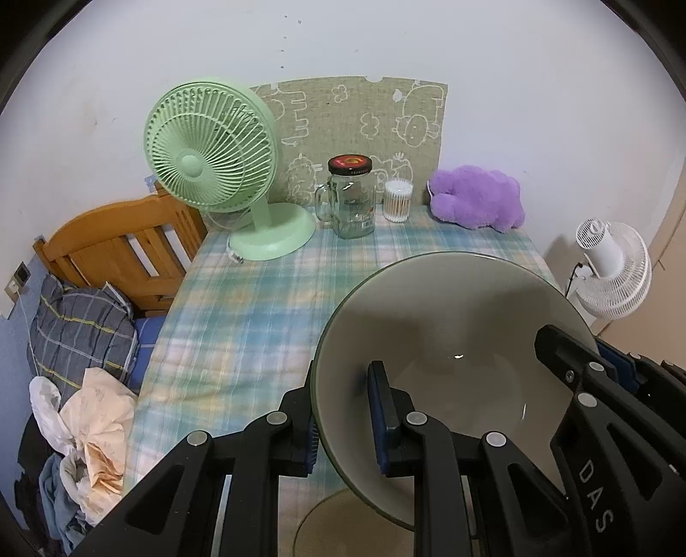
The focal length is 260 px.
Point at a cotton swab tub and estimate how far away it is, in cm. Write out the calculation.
Pixel: (398, 201)
Edges: (382, 198), (411, 202)
Span in the image = √((411 - 382)² + (202 - 198)²) = 29 px
Real span ≈ 5.4 cm
Distance from the camera = focal length · real span / span in the image = 260 · 5.4 / 29 = 48.4 cm
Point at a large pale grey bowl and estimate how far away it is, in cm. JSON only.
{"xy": [450, 317], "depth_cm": 13.9}
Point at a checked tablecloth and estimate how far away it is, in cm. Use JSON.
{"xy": [257, 309], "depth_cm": 37.4}
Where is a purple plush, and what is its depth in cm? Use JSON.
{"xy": [476, 199], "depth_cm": 43.9}
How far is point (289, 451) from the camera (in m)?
0.065
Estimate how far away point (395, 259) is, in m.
0.431
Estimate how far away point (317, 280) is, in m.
0.404
